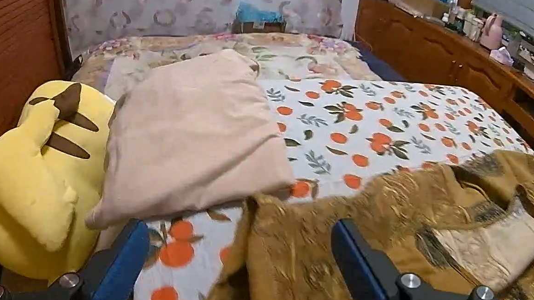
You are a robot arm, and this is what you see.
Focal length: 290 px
Which side border of the image, right or left, has more space between it and the yellow plush toy? Right.
Suppose the picture is shown in a mirror. Does the golden-brown patterned garment @ (408, 256) then appear on the right? No.
